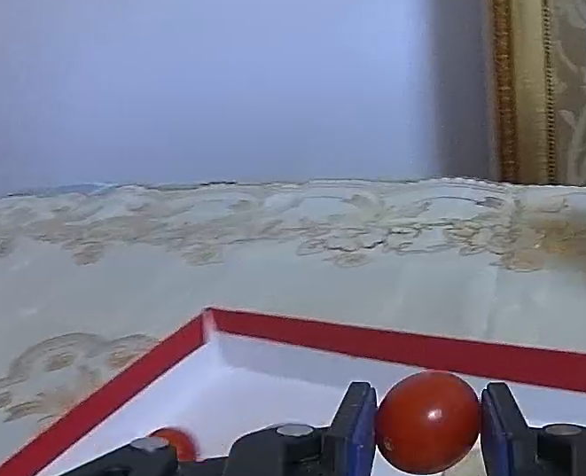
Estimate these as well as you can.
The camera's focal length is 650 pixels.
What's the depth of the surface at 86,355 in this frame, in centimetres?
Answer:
40.7 cm
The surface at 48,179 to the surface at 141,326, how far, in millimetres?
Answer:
750 mm
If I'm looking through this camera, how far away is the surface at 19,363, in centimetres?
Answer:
40.9 cm
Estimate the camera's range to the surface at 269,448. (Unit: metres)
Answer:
0.091 m
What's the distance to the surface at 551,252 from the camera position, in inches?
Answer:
17.3 in
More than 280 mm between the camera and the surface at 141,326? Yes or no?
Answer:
Yes
